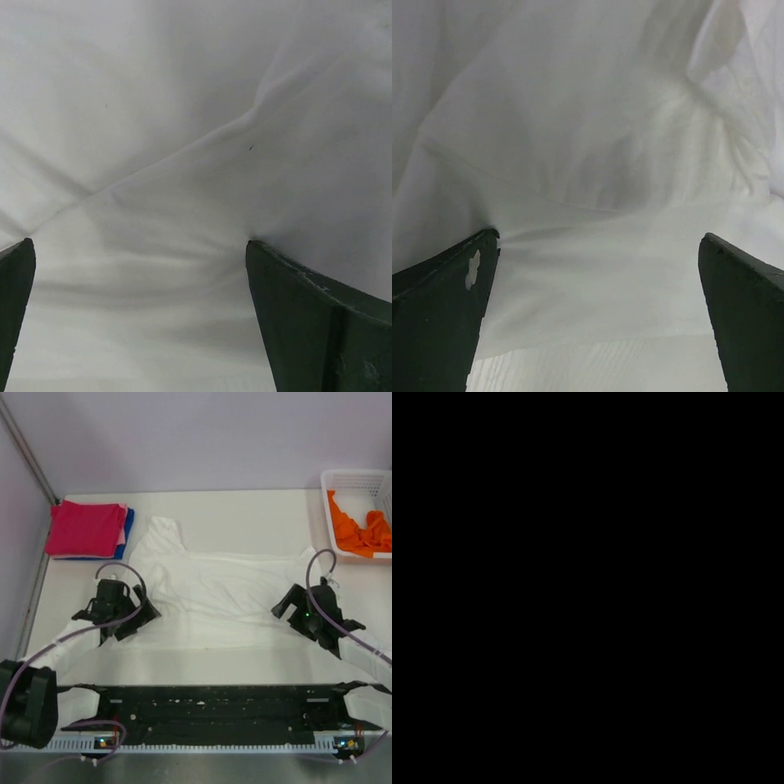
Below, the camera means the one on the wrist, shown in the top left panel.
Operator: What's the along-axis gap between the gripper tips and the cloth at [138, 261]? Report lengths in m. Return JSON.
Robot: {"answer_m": 0.012}
